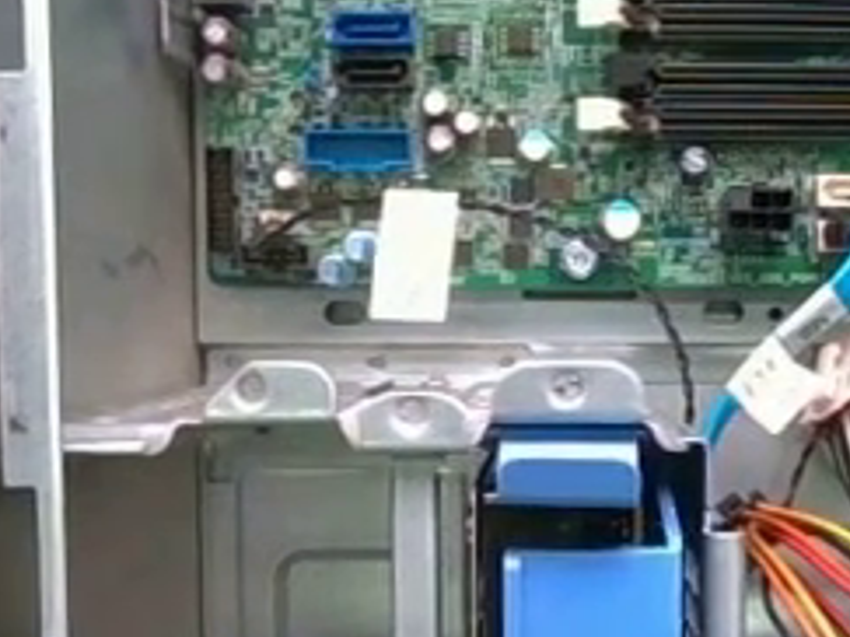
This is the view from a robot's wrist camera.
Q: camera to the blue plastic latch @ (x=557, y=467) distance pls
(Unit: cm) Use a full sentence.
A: The camera sees the blue plastic latch @ (x=557, y=467) at a depth of 15.6 cm.
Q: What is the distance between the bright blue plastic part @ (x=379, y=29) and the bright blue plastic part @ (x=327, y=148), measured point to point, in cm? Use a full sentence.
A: As the crow flies, the bright blue plastic part @ (x=379, y=29) to the bright blue plastic part @ (x=327, y=148) is 2.7 cm.
